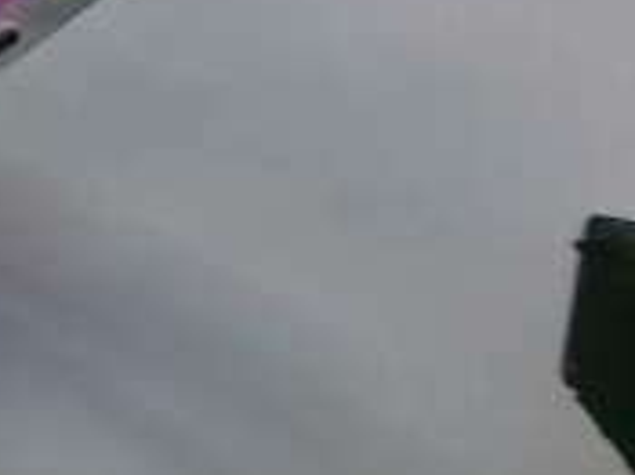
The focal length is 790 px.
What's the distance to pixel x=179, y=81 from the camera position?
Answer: Somewhere near 28.7 centimeters.
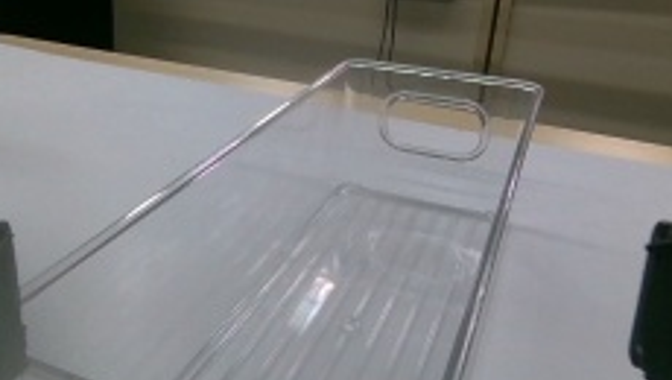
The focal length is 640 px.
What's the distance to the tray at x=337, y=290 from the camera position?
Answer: Somewhere near 27.8 centimeters.
